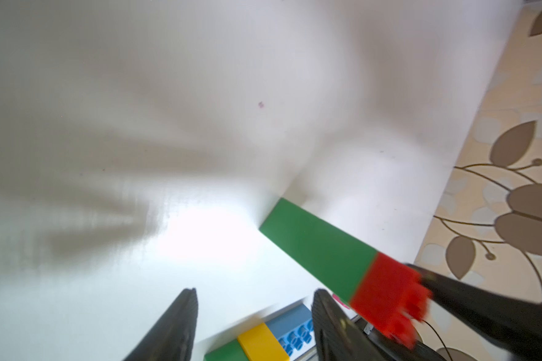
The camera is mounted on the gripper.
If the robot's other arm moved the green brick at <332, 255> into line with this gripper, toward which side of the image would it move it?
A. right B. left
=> B
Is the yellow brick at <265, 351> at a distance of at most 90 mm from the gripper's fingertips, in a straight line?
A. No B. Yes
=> A
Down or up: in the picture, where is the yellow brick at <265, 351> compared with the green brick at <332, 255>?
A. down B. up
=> A
